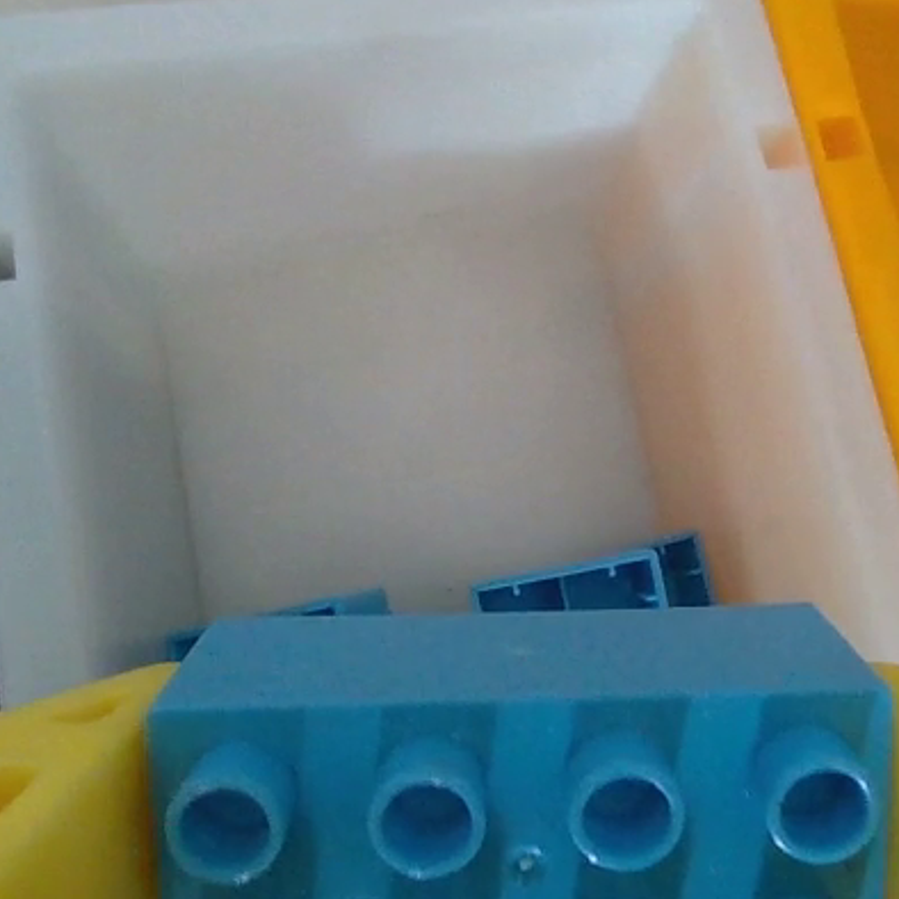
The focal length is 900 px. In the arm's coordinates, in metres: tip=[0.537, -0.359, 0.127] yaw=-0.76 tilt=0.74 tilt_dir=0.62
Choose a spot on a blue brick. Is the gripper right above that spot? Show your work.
Blue brick: pixel (681, 763)
Going straight down, the gripper lands at: (521, 711)
Gap right in the picture ≈ 0.008 m
Gap up in the picture ≈ -0.002 m
Picture right, in the arm's axes = (cos(yaw), sin(yaw)) = (cos(-0.76), sin(-0.76)) = (0.725, -0.689)
Picture up, in the arm's axes = (-sin(yaw), cos(yaw)) = (0.689, 0.725)
Move = gap right * picture right + gap up * picture up = 0.008 * (0.725, -0.689) + (-0.002) * (0.689, 0.725) = (0.004, -0.007) m
New position = tip + move = (0.537, -0.359) + (0.004, -0.007) = (0.541, -0.366) m
Distance to move = sqrt(0.004^2 + (-0.007)^2) = 0.008 m
Lined up (within 0.02 m)? 0.008 < 0.02, so yes
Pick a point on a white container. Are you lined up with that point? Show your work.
White container: pixel (418, 290)
Going straight down, the gripper lands at: (521, 711)
Gap right in the picture ≈ -0.006 m
Gap up in the picture ≈ 0.079 m
Picture right, in the arm's axes = (cos(yaw), sin(yaw)) = (cos(-0.76), sin(-0.76)) = (0.725, -0.689)
Picture up, in the arm's axes = (-sin(yaw), cos(yaw)) = (0.689, 0.725)
Move = gap right * picture right + gap up * picture up = -0.006 * (0.725, -0.689) + 0.079 * (0.689, 0.725) = (0.050, 0.061) m
New position = tip + move = (0.537, -0.359) + (0.050, 0.061) = (0.587, -0.298) m
Distance to move = sqrt(0.050^2 + 0.061^2) = 0.079 m
Lined up (within 0.02 m)? 0.079 >= 0.02, so no
